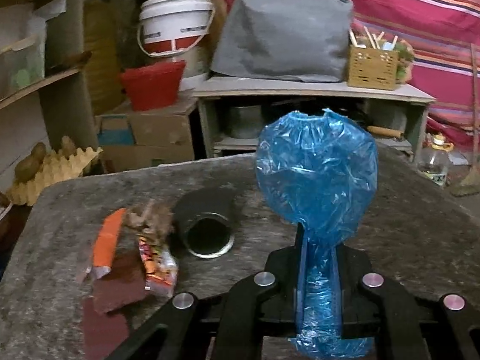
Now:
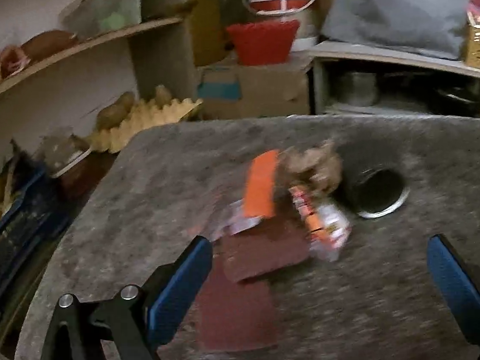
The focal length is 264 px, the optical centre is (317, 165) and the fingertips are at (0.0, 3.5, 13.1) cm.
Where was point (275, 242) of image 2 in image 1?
[126, 283]
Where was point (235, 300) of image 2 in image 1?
[105, 329]
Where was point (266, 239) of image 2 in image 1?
[121, 282]
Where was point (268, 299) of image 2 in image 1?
[126, 327]
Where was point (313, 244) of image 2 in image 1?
[148, 285]
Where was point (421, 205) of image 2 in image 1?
[258, 243]
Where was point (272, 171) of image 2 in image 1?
[118, 227]
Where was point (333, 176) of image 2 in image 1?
[159, 229]
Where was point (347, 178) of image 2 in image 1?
[179, 227]
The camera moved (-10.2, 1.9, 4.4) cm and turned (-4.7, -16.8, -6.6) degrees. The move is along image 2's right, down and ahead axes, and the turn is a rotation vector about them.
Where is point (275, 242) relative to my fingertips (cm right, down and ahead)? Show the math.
In image 1: (126, 283)
Lens distortion: too large to triangulate
Estimated depth ≈ 19.6 cm
Right of the camera ≈ -3.3 cm
Down from the camera ≈ 5.9 cm
Offset = (right, down, depth) - fingertips = (-3.3, 5.9, 19.6) - (0.0, 3.5, 13.1) = (-3.3, 2.4, 6.5) cm
If I closed now, would that point be between the fingertips? no
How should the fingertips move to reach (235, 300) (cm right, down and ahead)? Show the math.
In image 1: (105, 329)
Lens distortion: too large to triangulate
Estimated depth ≈ 16.6 cm
Right of the camera ≈ -6.0 cm
Down from the camera ≈ 9.8 cm
Offset = (right, down, depth) - fingertips = (-6.0, 9.8, 16.6) - (0.0, 3.5, 13.1) = (-6.0, 6.3, 3.5) cm
If I closed now, would that point be between the fingertips? no
